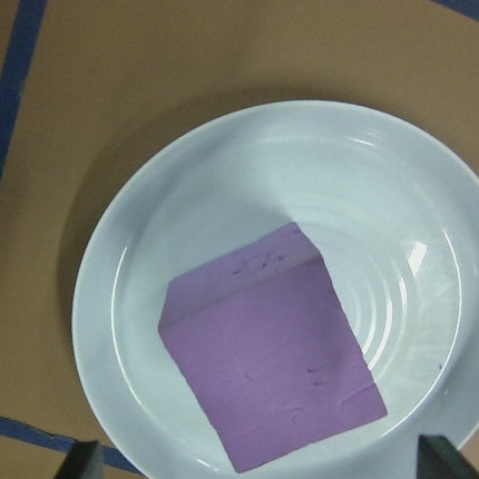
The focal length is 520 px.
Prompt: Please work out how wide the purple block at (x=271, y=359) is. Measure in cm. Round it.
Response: 6 centimetres

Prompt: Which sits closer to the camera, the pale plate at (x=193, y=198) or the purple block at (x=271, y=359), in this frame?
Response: the purple block

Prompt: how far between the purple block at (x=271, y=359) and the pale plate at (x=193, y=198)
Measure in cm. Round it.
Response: 8 centimetres

